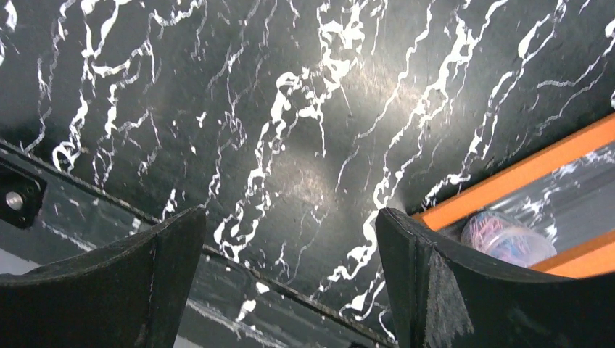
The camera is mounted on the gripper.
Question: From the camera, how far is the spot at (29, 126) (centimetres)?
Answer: 35 centimetres

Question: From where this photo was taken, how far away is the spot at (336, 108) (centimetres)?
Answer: 32 centimetres

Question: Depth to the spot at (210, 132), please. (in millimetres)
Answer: 334 millimetres

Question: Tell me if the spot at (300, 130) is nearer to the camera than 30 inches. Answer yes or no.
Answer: Yes

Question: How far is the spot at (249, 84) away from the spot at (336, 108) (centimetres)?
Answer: 9 centimetres

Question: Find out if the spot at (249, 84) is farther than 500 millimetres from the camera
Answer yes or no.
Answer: No

